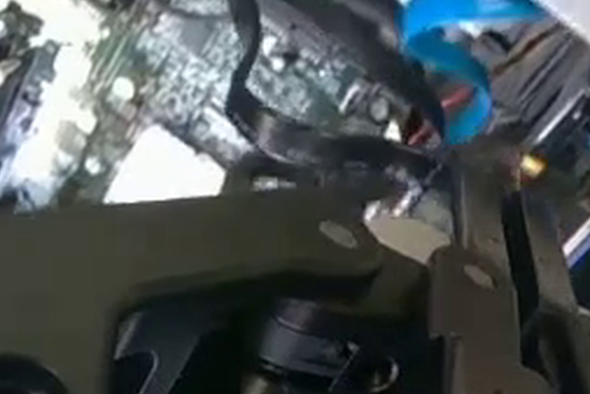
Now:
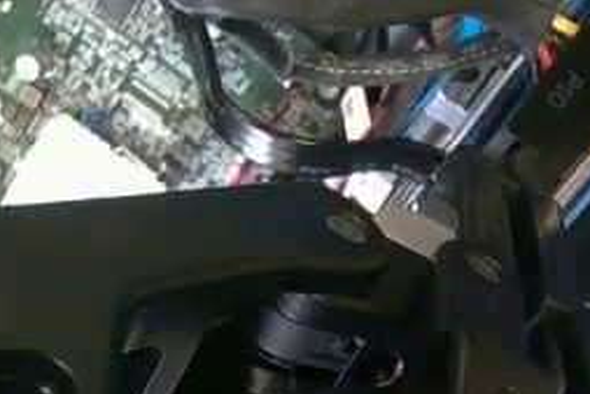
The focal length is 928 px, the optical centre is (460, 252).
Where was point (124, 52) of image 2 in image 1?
[204, 74]
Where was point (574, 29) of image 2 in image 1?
[540, 167]
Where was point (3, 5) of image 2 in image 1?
[102, 32]
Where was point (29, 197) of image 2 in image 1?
[128, 192]
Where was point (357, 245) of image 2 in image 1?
on the gripper
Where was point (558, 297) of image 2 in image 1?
on the gripper
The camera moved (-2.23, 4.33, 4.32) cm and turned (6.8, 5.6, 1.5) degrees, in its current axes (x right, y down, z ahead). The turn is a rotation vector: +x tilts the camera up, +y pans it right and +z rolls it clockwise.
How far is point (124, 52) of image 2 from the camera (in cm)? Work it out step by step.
Same point in image 1: (204, 74)
Lens distortion: small
Without the rotation = (204, 74) rotated by (-6.8, -5.6, -1.5) degrees = (105, 190)
Shift in y = 190 - 52 = 138 px
Pixels from centre = 190 - 252 = -62 px
Depth = (focal length × move down - pixels from centre × move ahead) / shift = (928 × 4.33 - (-62) × 4.32) / 138 = (4018.24 - (-267.84)) / 138 = 4286.08 / 138 = 31.1 cm
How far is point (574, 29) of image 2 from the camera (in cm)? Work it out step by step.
Same point in image 1: (540, 167)
Lens distortion: small
Without the rotation = (540, 167) rotated by (-6.8, -5.6, -1.5) degrees = (448, 277)
Shift in y = 277 - 29 = 248 px
Pixels from centre = 277 - 252 = 25 px
Depth = (focal length × move down - pixels from centre × move ahead) / shift = (928 × 4.33 - 25 × 4.32) / 248 = (4018.24 - 108) / 248 = 3910.24 / 248 = 15.8 cm
